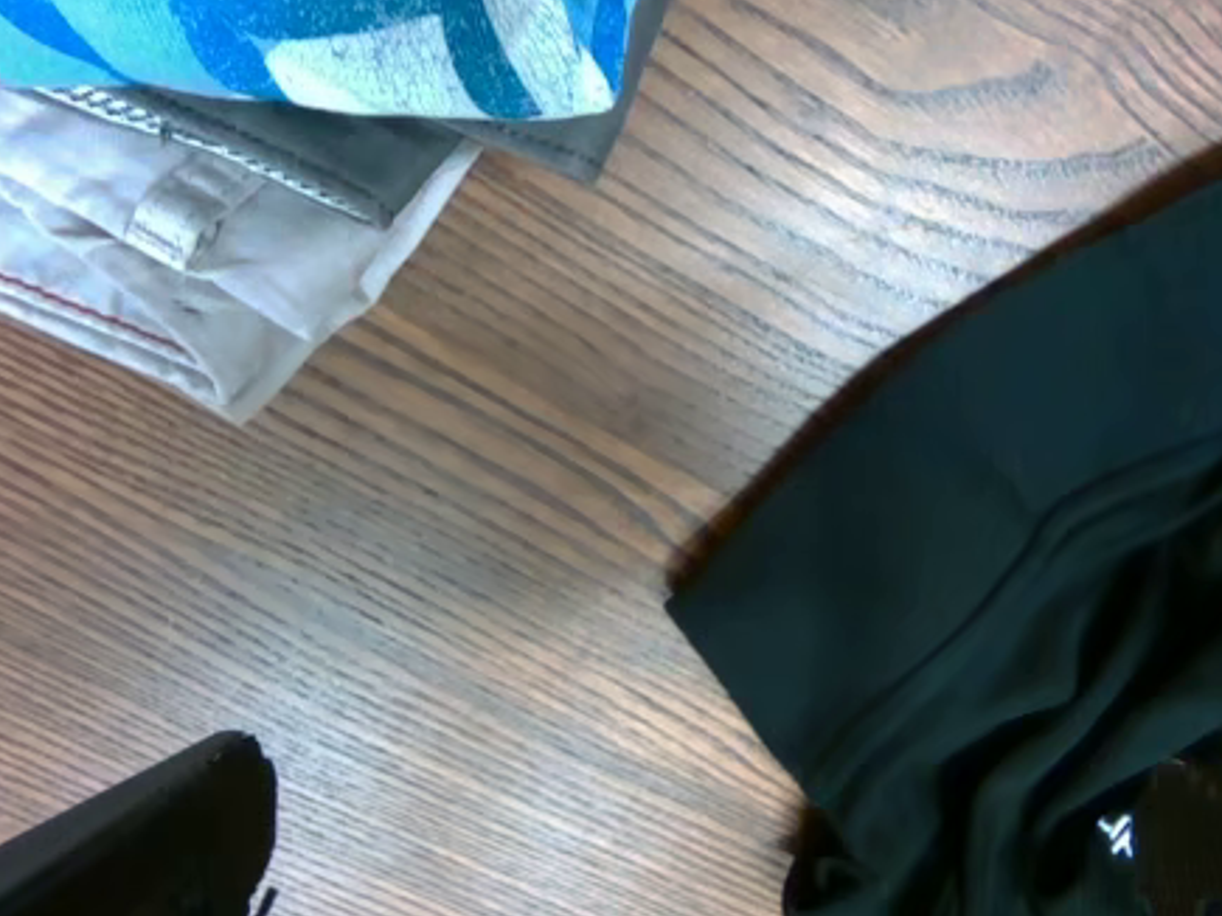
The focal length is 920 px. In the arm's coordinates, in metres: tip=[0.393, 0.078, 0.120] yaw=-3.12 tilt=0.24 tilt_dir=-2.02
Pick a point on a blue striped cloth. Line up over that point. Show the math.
Blue striped cloth: at (349, 35)
Going straight down, the gripper lands at: (648, 479)
Error right in the image ≈ -0.041 m
Error up in the image ≈ 0.081 m
Image right, in the arm's axes = (cos(yaw), sin(yaw)) = (cos(-3.12), sin(-3.12)) = (-1.000, -0.022)
Image up, in the arm's axes = (-sin(yaw), cos(yaw)) = (0.022, -1.000)
Move = error right × image right + error up × image up = -0.041 × (-1.000, -0.022) + 0.081 × (0.022, -1.000) = (0.043, -0.080) m
Goal = tip + move = (0.393, 0.078) + (0.043, -0.080) = (0.436, -0.002) m
Length of the move = √(0.043² + (-0.080)²) = 0.091 m
Lined up to begin with (within 0.02 m)? 0.091 ≥ 0.02, so no
